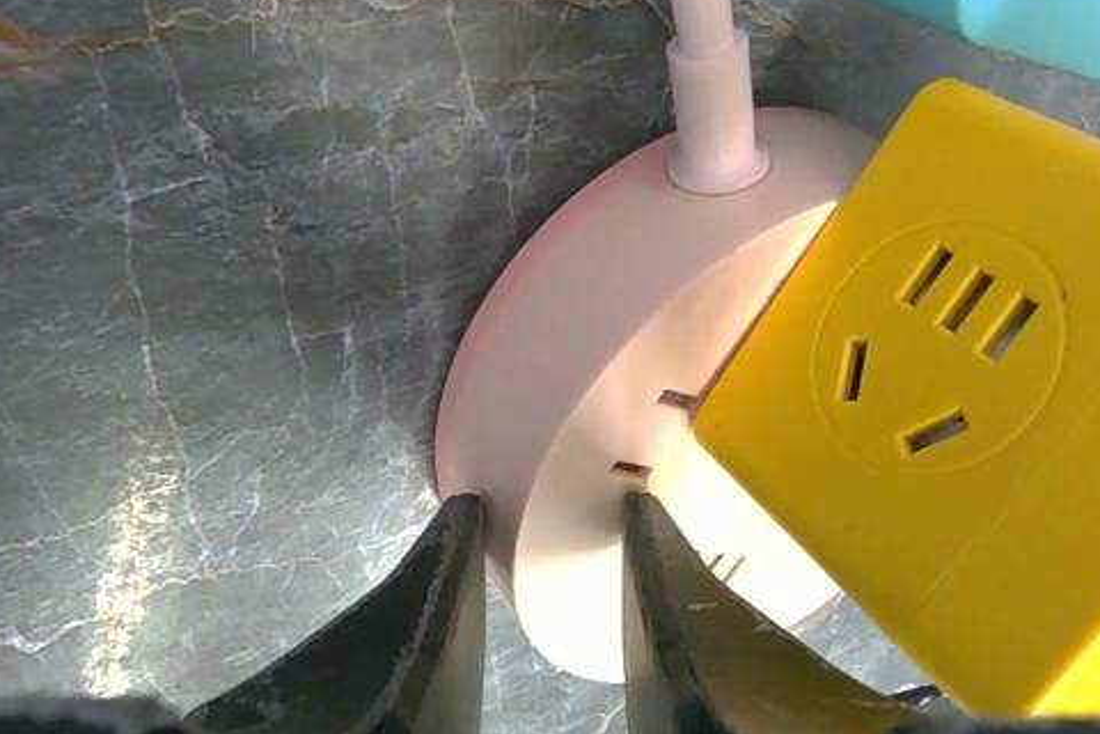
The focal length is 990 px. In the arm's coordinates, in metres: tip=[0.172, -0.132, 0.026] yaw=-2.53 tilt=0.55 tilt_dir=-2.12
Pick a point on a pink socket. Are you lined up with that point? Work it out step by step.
Pink socket: at (610, 414)
Going straight down, the gripper lands at: (552, 514)
Gap right in the image ≈ 0.006 m
Gap up in the image ≈ 0.022 m
Image right, in the arm's axes = (cos(yaw), sin(yaw)) = (cos(-2.53), sin(-2.53)) = (-0.819, -0.574)
Image up, in the arm's axes = (-sin(yaw), cos(yaw)) = (0.574, -0.819)
Move = gap right × image right + gap up × image up = 0.006 × (-0.819, -0.574) + 0.022 × (0.574, -0.819) = (0.008, -0.021) m
Goal = tip + move = (0.172, -0.132) + (0.008, -0.021) = (0.180, -0.153) m
Distance to move = √(0.008² + (-0.021)²) = 0.022 m
Lined up (within 0.02 m)? 0.022 ≥ 0.02, so no
